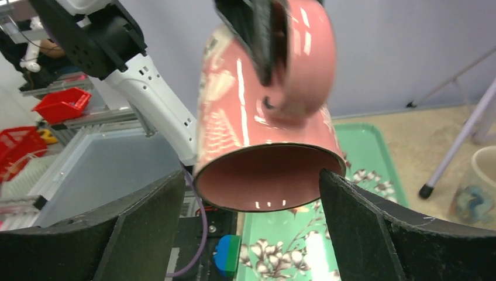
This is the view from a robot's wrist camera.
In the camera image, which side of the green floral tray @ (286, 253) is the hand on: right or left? left
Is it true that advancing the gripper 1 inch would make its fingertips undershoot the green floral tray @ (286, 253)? Yes
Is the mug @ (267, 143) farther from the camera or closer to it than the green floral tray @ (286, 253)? closer
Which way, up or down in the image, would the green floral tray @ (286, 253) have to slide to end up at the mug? up
